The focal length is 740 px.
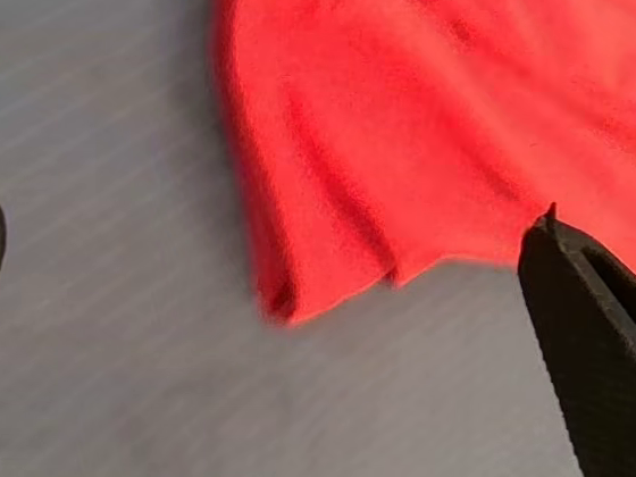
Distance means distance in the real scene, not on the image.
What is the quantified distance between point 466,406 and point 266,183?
0.129m

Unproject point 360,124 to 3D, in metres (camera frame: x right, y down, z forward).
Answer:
(0.012, -0.034, 0.227)

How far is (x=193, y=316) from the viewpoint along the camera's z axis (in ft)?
0.690

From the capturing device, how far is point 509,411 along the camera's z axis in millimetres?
297

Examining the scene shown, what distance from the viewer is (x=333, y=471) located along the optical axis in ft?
0.833

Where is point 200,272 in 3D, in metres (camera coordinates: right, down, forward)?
(-0.034, 0.010, 0.209)

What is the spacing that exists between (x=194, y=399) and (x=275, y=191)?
0.066 meters

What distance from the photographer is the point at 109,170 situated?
0.627ft

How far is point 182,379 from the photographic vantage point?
0.696 feet

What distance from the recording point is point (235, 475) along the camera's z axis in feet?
0.755

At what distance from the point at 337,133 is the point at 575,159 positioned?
0.108 meters

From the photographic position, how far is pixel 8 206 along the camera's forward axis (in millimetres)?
176

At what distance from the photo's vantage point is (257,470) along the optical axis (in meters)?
0.235

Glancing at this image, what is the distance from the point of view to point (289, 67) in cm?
21.0

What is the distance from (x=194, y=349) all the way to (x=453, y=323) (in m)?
0.103

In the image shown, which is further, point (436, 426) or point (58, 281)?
point (436, 426)

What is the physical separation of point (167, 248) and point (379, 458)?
0.381 ft

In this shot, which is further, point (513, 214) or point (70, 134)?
point (513, 214)

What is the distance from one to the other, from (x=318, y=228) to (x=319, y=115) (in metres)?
0.033

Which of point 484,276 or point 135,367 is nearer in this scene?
point 135,367

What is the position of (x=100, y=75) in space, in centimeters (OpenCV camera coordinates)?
(-5.8, -4.3, 19.0)
